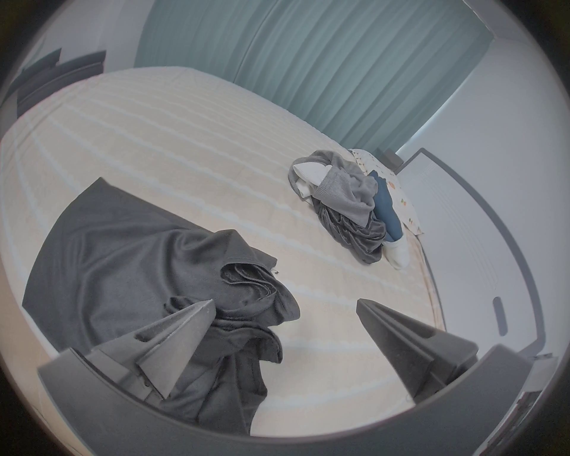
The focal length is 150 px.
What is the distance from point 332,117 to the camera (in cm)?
120.3

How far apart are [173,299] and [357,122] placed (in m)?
1.703

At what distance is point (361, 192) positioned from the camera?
0.327 meters

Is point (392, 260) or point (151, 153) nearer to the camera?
point (151, 153)

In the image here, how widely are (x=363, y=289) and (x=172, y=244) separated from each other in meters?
0.347

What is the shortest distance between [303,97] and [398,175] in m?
1.070

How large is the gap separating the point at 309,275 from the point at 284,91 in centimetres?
157.5

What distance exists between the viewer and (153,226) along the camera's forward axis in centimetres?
15.0

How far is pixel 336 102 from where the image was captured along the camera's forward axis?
1095 mm

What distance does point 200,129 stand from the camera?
323mm

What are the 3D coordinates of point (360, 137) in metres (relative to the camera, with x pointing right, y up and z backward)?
(0.756, 0.894, -1.294)

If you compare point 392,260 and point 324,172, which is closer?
point 324,172

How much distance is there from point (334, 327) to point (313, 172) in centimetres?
31.1

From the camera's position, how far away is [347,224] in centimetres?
32.3

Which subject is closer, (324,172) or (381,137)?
(324,172)

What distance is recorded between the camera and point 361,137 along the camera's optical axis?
1293 mm

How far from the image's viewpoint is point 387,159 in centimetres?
120.4

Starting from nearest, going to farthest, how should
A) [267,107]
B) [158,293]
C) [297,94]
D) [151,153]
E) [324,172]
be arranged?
[158,293]
[151,153]
[324,172]
[267,107]
[297,94]

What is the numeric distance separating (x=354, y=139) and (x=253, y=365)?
1735mm

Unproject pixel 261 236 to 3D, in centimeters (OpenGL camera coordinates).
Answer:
(-3.6, -1.3, -24.3)

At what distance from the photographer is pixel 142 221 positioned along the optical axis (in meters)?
0.145

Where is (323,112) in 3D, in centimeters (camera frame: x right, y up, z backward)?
(36.1, 106.0, -118.5)

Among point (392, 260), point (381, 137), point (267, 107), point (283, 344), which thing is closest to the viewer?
point (283, 344)
